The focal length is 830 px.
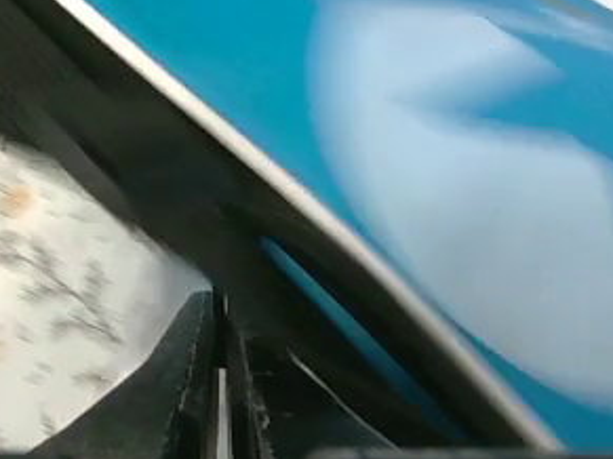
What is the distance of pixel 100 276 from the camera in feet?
1.05

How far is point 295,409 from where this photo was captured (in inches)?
3.65

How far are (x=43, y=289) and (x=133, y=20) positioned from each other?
0.730ft

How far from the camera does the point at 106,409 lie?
91 millimetres

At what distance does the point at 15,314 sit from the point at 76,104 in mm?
218

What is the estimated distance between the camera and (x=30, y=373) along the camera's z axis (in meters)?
0.31

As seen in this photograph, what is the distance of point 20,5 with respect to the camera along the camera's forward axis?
5.06 inches

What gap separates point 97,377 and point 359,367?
0.689 ft

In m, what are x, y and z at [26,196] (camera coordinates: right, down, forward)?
(-0.121, -0.014, 0.345)

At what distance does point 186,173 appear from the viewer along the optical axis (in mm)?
121

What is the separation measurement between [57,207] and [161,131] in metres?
0.23

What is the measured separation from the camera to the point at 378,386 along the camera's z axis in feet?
0.36

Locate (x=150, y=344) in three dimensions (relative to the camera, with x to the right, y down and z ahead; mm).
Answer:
(-22, 16, 116)

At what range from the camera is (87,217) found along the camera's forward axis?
1.088ft

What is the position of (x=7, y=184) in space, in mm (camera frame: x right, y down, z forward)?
(-131, -20, 351)

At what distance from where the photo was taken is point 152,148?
0.403 ft
